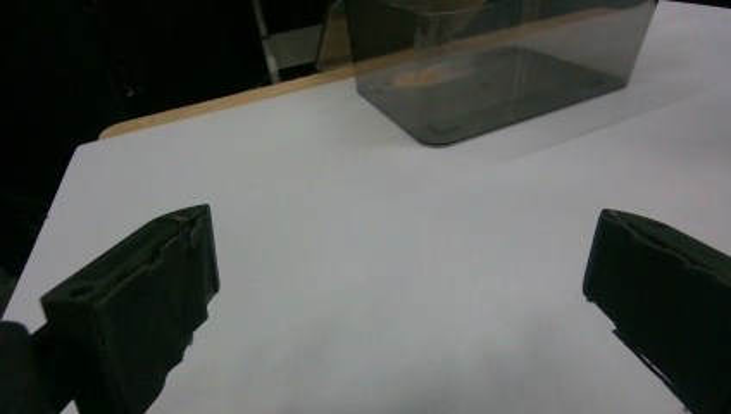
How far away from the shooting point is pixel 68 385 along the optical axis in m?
0.057

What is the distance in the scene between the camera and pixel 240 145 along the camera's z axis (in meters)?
0.339

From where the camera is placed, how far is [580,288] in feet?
0.605

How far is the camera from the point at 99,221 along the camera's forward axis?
0.270m

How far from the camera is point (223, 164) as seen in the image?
315mm

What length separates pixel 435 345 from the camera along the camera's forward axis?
169mm

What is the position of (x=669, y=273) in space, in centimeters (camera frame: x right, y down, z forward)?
(5.4, 1.2, 6.5)

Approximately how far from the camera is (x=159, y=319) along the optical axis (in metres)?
0.068

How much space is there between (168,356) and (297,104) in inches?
14.08

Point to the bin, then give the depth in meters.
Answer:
(490,69), 0.275 meters

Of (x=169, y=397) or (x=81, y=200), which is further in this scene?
(x=81, y=200)

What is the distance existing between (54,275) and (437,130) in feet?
0.905

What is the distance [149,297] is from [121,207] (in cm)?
26.1

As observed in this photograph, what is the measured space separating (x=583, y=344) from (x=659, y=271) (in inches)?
4.49

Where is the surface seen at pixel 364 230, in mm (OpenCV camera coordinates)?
(-1, 14, 234)

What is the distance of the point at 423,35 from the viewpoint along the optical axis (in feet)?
0.822

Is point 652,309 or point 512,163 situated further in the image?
point 512,163

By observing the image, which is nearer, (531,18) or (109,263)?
(109,263)
